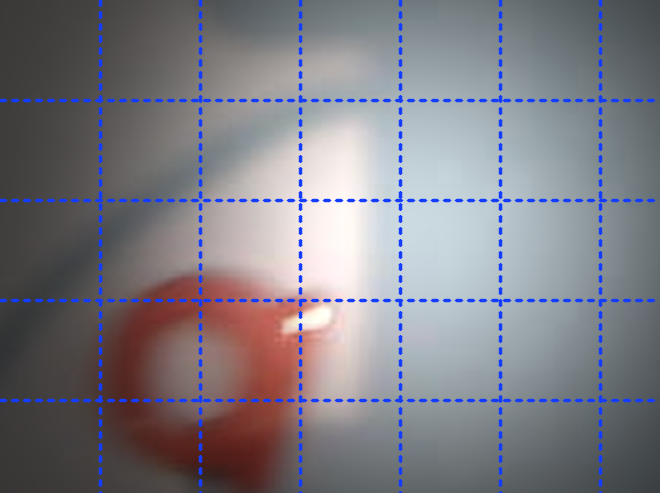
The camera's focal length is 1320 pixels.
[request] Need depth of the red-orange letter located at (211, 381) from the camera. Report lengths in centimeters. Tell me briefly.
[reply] Maybe 14.3 centimetres.
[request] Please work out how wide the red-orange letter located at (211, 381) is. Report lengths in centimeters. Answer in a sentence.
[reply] That'd be about 2.3 centimetres.
